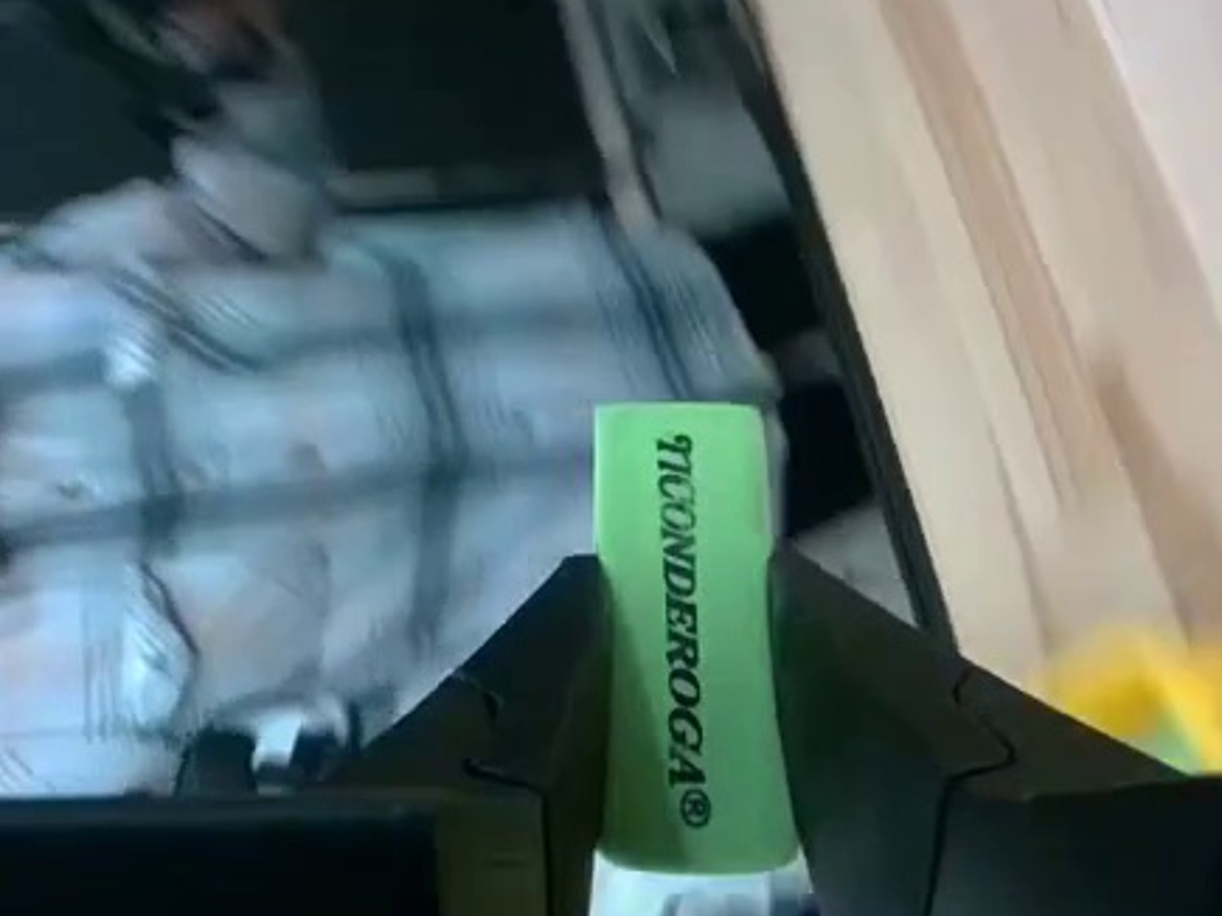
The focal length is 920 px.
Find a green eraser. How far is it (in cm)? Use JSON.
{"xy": [684, 495], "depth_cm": 10.5}
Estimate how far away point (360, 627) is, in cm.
65.9
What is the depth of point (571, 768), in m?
0.068
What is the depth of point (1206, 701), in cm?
20.2
